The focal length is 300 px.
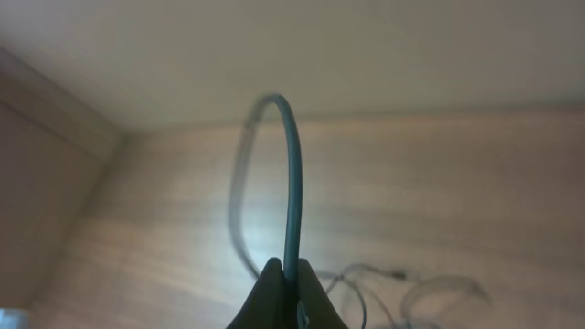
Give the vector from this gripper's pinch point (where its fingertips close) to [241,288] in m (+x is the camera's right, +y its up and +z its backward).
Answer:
(-0.084, -0.184, -0.424)

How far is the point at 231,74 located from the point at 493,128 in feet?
1.53

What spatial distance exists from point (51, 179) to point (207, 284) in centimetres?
54.8

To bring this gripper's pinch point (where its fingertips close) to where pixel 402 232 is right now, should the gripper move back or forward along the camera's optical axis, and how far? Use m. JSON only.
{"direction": "forward", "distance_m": 0.359}

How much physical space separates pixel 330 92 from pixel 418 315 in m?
0.39

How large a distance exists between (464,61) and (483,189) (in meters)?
0.19

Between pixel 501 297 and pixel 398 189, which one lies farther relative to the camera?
pixel 398 189

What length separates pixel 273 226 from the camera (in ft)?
1.81

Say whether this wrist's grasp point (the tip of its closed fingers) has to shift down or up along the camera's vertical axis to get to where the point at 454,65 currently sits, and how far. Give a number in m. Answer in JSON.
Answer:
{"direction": "up", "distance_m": 0.181}

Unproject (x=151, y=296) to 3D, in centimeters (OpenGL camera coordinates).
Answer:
(-27.7, -26.6, -58.9)

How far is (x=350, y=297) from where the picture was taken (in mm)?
440

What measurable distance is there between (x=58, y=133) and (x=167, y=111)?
0.30 meters

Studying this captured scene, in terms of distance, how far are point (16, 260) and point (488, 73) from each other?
3.466ft

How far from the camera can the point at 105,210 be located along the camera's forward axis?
0.79 meters

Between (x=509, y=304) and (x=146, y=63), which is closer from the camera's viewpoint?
(x=509, y=304)

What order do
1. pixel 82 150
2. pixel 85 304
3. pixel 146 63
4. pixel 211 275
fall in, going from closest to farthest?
pixel 211 275
pixel 146 63
pixel 85 304
pixel 82 150

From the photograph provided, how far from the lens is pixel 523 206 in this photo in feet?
1.33

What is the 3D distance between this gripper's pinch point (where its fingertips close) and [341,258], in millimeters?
405

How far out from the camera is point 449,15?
1.227 feet

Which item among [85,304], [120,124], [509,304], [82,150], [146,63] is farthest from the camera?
[120,124]

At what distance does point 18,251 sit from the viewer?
0.71 metres

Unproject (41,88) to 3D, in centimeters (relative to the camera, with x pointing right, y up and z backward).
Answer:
(-62.7, 19.2, -74.2)

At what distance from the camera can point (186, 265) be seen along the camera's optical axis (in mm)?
591

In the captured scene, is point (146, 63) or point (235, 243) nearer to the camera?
point (235, 243)

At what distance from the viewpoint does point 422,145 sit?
510mm

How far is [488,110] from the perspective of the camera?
49.0 centimetres

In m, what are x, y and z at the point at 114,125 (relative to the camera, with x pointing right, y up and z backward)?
(-0.537, 0.117, -0.904)
